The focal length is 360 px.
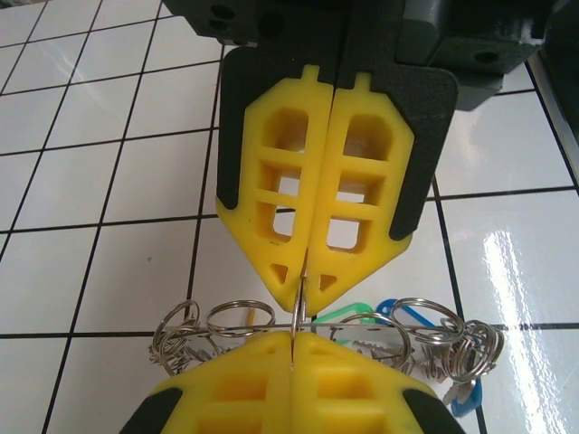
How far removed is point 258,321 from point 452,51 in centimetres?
21.9

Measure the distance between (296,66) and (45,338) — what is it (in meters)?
0.322

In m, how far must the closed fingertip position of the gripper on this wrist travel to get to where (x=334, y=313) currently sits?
0.169

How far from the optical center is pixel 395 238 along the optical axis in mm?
88

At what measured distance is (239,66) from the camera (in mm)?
81

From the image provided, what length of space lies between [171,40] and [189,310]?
0.341 meters

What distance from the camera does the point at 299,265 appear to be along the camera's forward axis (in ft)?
0.310

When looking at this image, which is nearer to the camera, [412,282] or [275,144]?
[275,144]

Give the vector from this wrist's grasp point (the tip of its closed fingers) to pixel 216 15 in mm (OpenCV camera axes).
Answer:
(-20, -88, 1)

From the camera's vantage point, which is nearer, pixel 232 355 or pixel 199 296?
pixel 232 355

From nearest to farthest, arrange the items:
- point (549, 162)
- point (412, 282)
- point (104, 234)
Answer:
point (412, 282), point (549, 162), point (104, 234)

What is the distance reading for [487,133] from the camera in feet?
0.982

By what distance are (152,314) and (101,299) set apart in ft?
0.168

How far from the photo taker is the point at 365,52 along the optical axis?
7.5 cm

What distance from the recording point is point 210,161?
34.2 cm

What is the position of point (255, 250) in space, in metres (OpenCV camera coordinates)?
(-0.009, 0.008, 0.095)

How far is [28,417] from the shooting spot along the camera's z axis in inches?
10.49

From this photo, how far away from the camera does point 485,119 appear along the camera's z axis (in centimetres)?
30.5

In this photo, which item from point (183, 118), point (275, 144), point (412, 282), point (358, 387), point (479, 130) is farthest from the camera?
point (183, 118)

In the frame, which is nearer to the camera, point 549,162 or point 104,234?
point 549,162

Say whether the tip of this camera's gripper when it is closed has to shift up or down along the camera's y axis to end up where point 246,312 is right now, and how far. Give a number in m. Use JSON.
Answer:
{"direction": "down", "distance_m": 0.036}

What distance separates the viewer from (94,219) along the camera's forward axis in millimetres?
338

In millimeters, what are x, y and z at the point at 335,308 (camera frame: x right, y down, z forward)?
(34, 65, 259)

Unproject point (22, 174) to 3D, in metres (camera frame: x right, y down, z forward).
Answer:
(-0.288, -0.049, 0.385)

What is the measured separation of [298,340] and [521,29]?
0.096m

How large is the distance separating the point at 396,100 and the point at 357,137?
16 mm

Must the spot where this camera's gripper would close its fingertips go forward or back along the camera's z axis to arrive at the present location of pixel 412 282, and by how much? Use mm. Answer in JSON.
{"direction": "forward", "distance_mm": 163}
